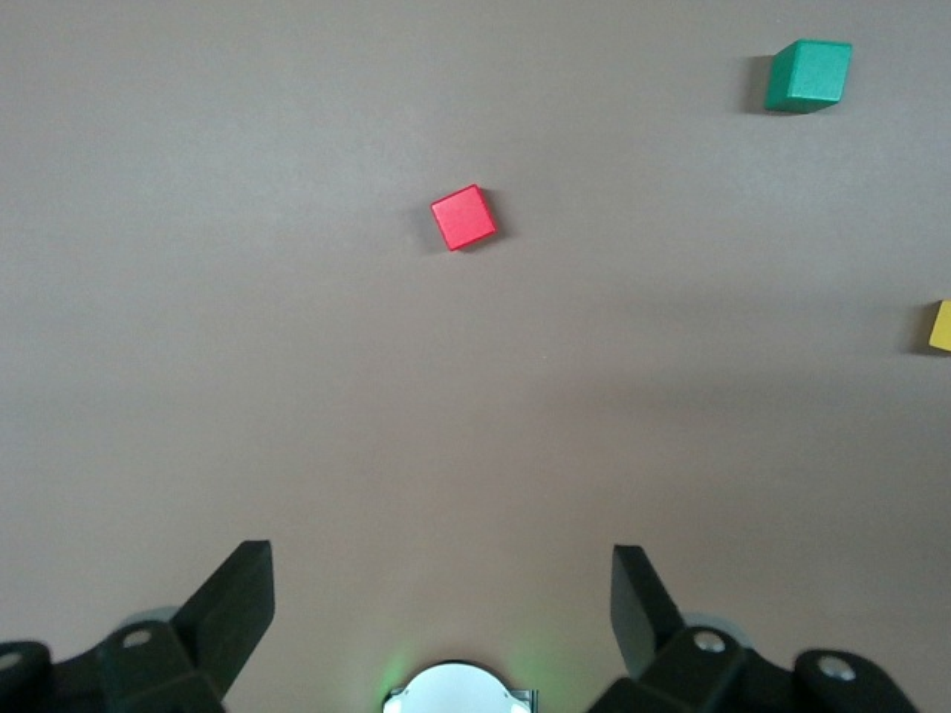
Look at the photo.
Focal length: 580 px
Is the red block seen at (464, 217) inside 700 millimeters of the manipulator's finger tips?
Yep
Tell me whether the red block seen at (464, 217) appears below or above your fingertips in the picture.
Above
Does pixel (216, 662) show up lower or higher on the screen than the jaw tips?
Lower
